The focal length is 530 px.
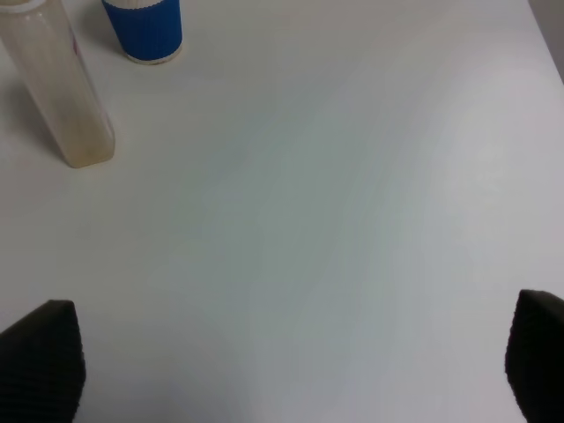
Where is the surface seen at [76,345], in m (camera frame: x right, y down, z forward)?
(-0.044, 0.029, 0.117)

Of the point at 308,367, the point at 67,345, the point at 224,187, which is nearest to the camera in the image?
the point at 67,345

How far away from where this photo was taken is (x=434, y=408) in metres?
0.320

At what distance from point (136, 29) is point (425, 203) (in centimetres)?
28.4

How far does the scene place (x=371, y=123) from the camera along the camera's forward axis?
46.4cm

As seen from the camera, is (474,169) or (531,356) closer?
(531,356)

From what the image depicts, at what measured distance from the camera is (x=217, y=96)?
0.482 metres

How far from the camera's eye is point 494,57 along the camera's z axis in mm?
519

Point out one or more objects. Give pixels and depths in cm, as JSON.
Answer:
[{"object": "bottle", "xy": [61, 79], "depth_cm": 34.9}]

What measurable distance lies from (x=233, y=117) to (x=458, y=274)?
0.228 metres

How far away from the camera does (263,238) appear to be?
393mm

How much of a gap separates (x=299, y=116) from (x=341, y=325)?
0.199 meters

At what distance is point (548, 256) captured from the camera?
38.5 cm

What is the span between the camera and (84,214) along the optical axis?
40.4 cm

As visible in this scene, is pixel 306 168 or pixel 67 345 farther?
pixel 306 168

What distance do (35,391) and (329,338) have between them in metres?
0.265

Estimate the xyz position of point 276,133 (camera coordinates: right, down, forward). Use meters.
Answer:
(-0.003, -0.070, 0.456)

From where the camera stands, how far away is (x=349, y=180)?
426 millimetres
